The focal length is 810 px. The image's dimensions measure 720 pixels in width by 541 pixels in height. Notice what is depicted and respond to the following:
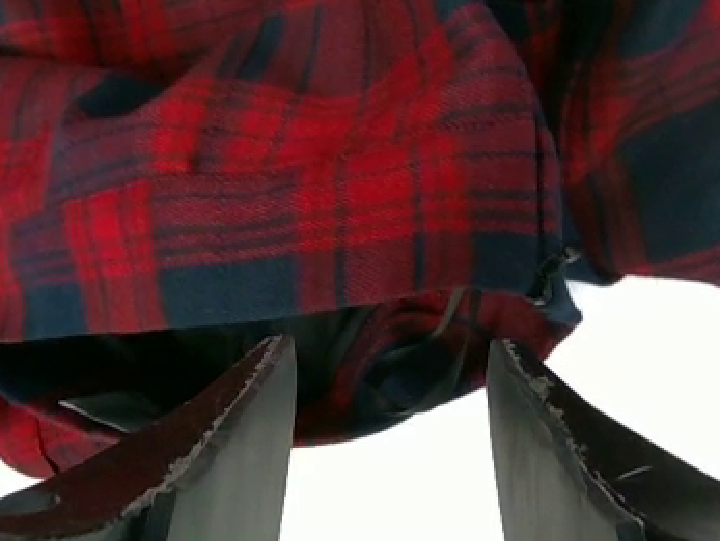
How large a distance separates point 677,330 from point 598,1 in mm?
117

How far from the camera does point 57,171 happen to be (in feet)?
0.806

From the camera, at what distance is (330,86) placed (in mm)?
230

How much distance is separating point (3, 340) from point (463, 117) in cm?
18.0

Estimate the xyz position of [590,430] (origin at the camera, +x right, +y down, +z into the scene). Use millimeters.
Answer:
(27, 19, 94)

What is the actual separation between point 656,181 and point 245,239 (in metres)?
0.133

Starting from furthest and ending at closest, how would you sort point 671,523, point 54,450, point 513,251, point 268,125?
1. point 54,450
2. point 268,125
3. point 513,251
4. point 671,523

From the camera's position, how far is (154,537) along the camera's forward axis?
7.3 cm

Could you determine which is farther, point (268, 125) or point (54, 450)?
point (54, 450)

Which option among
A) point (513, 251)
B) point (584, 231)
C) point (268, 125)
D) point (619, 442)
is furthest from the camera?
point (584, 231)

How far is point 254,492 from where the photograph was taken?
0.369 ft

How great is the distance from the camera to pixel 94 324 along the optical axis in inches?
9.47

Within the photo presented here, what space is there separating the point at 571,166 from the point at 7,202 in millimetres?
183

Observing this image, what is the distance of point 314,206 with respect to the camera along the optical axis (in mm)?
197

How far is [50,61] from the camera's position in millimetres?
286

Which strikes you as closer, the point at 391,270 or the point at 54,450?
the point at 391,270

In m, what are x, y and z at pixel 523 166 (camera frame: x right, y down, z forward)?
(0.037, -0.023, 0.181)

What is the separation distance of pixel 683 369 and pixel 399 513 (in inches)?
5.61

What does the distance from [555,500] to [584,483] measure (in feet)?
0.049

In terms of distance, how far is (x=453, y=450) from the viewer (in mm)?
336

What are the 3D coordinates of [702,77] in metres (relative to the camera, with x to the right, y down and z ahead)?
(0.103, -0.058, 0.241)

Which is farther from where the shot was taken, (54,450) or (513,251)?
(54,450)

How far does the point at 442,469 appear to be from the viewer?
340 millimetres
